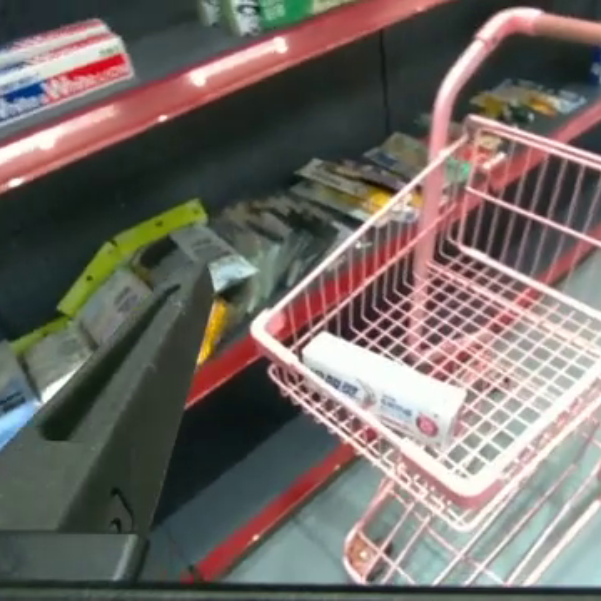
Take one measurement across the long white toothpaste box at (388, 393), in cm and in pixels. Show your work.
True size ~ 19.4 cm
Opposite edges: (303, 357), (457, 422)
Size in pixels = sqrt((457 - 303)**2 + (422 - 357)**2) = 167 px
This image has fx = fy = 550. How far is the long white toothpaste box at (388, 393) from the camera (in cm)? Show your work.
Distance from the camera = focal length * true size / size in pixels = 550 * 19.4 / 167 = 63.9 cm
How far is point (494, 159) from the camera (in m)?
1.179
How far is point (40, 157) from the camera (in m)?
0.564
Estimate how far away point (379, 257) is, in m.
1.041
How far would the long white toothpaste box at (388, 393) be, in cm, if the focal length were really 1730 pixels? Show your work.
Distance from the camera = focal length * true size / size in pixels = 1730 * 19.4 / 167 = 201.0 cm
